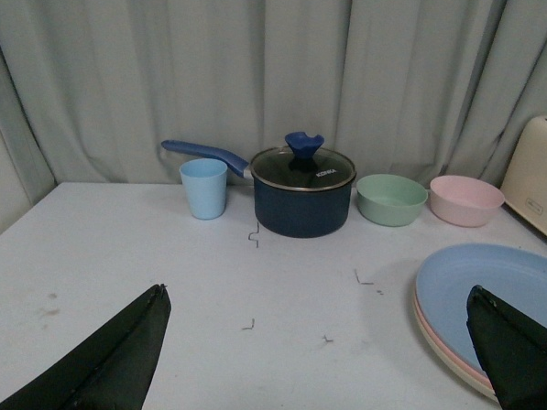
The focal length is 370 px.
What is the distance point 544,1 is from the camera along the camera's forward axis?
20.42 inches

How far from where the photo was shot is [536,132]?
0.59 metres

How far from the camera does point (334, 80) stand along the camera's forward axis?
1.910 feet

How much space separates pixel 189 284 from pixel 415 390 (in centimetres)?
29.2

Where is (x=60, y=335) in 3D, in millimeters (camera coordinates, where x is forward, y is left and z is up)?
(407, 240, -147)

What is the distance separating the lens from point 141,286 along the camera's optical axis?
1.568 ft

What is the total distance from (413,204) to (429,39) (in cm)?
26.4

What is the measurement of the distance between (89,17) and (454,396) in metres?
0.66

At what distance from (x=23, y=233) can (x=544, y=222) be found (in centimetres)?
82.5

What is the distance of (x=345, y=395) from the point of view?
1.127 feet

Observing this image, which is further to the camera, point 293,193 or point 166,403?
point 293,193

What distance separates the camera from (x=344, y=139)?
63.6cm

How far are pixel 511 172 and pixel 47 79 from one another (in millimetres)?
798

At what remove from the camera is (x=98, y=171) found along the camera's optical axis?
0.71 m

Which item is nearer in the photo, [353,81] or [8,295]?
[8,295]

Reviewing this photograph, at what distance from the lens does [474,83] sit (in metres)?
0.60

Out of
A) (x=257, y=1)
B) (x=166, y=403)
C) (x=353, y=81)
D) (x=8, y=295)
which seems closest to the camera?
(x=166, y=403)

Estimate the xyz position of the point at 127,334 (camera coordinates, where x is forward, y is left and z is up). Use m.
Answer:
(0.078, 0.031, -0.028)

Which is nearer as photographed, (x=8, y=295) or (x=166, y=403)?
(x=166, y=403)

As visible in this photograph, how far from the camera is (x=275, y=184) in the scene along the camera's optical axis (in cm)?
53.5

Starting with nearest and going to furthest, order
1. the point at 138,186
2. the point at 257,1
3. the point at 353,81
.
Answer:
the point at 257,1 < the point at 353,81 < the point at 138,186

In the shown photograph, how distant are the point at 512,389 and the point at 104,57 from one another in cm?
63.1

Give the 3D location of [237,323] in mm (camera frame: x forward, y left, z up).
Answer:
(422, 41, -138)
